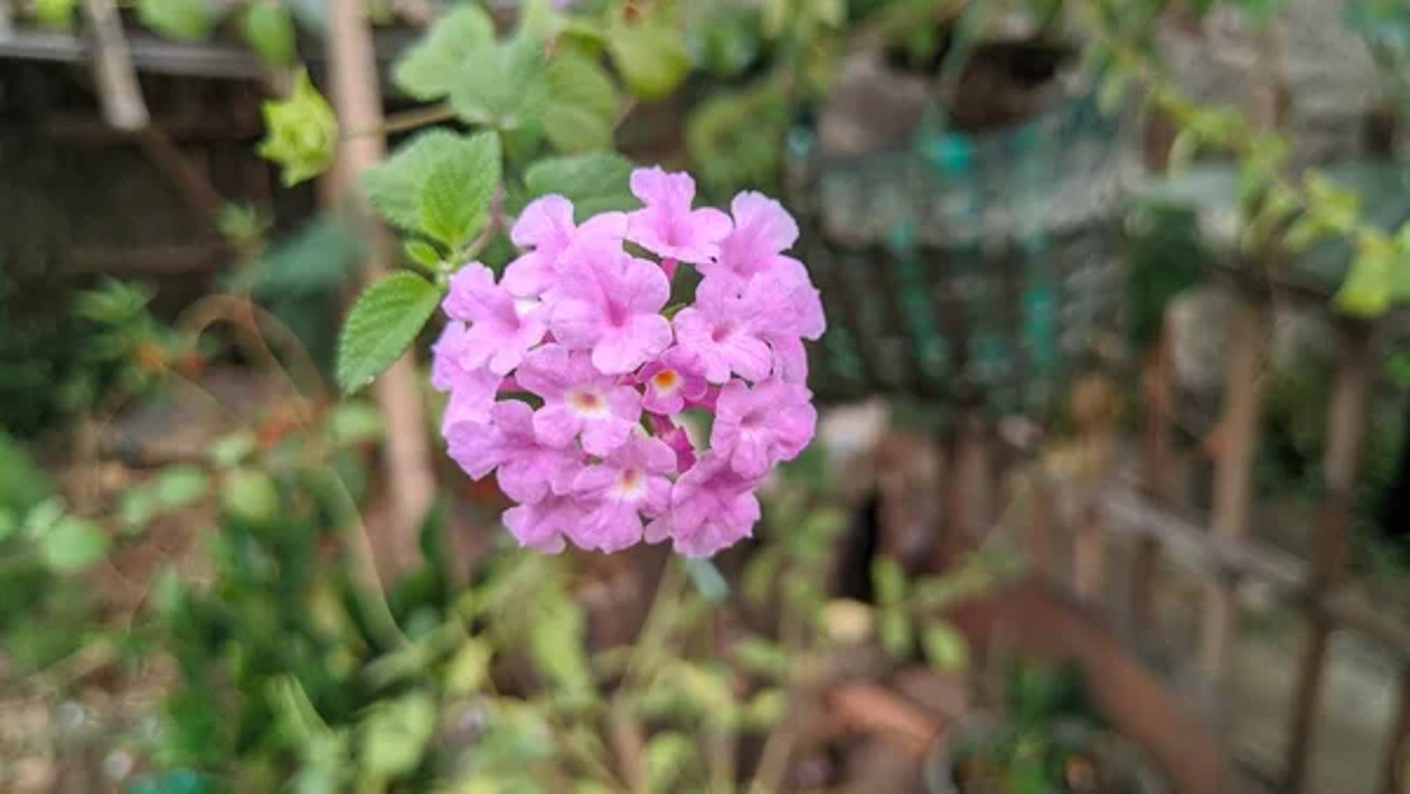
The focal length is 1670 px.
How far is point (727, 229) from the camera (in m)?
0.140
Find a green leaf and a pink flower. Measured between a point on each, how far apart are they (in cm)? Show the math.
Green leaf: at (419, 172), depth ≈ 15.5 cm
Pink flower: at (612, 308), depth ≈ 13.5 cm
Gap in the image plane ≈ 2.3 cm
Depth gap = 15.5 - 13.5 = 2.0 cm
Straight-line distance = √(gap in the image plane² + depth gap²) = √(2.3² + 2.0²) = 3.0 cm
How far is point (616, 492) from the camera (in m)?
0.140
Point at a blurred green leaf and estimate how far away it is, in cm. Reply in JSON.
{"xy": [384, 327], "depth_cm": 14.7}
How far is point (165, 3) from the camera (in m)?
0.224
